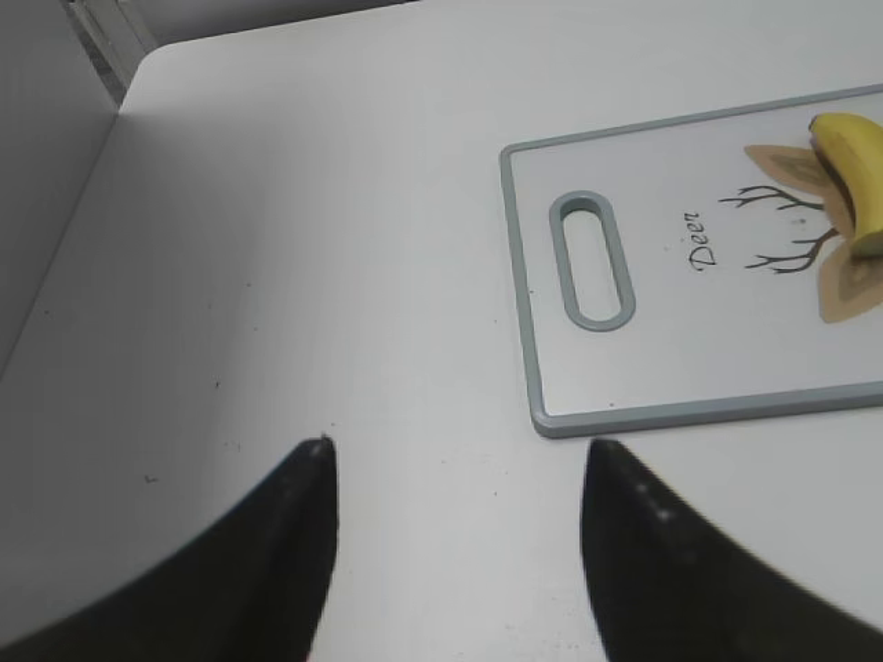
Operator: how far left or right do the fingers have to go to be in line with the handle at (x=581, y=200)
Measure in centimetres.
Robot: right 8.3
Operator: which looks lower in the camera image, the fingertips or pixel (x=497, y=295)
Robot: the fingertips
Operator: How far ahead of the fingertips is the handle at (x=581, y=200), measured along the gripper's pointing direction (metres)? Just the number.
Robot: 0.335
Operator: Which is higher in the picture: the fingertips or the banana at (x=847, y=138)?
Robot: the banana at (x=847, y=138)
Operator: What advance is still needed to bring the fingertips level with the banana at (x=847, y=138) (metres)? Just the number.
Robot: 0.309
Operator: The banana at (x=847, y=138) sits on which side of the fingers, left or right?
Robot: right
